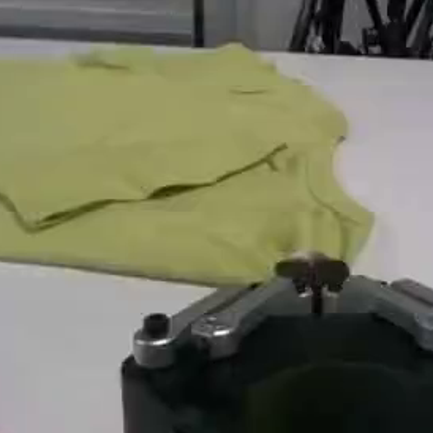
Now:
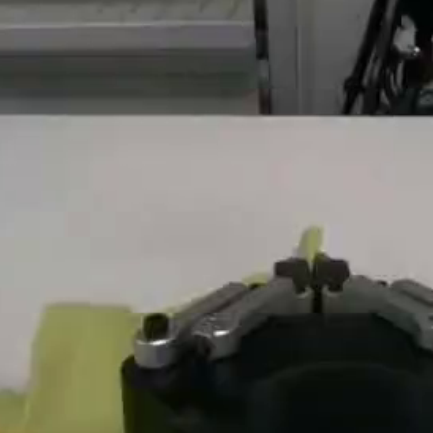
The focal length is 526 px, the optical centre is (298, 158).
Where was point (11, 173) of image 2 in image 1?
[15, 60]
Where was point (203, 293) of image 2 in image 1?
[130, 103]
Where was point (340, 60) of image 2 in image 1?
hidden
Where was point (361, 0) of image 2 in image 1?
[292, 16]
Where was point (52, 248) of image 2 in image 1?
[45, 87]
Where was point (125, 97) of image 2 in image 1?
hidden
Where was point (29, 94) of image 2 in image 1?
out of view
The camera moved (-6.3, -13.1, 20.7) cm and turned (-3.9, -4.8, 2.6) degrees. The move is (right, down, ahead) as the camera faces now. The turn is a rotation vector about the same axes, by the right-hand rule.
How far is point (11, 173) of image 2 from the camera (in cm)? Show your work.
In image 1: (15, 60)
Lens distortion: small
Without the rotation = (15, 60) rotated by (3.9, 4.8, -2.6) degrees = (61, 39)
Shift in y = 39 − 173 = -134 px
Pixels from centre = 39 − 158 = -119 px
Depth = (focal length × move down − pixels from centre × move ahead) ÷ shift = (526 × (-13.1) − (-119) × 20.7) ÷ (-134) = (-6890.6 − (-2463.3)) ÷ (-134) = -4427.3 ÷ (-134) = 33.0 cm
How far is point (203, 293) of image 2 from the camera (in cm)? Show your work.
In image 1: (130, 103)
Lens distortion: small
Without the rotation = (130, 103) rotated by (3.9, 4.8, -2.6) degrees = (173, 75)
Shift in y = 75 − 293 = -218 px
Pixels from centre = 75 − 158 = -83 px
Depth = (focal length × move down − pixels from centre × move ahead) ÷ shift = (526 × (-13.1) − (-83) × 20.7) ÷ (-218) = (-6890.6 − (-1718.1)) ÷ (-218) = -5172.5 ÷ (-218) = 23.7 cm
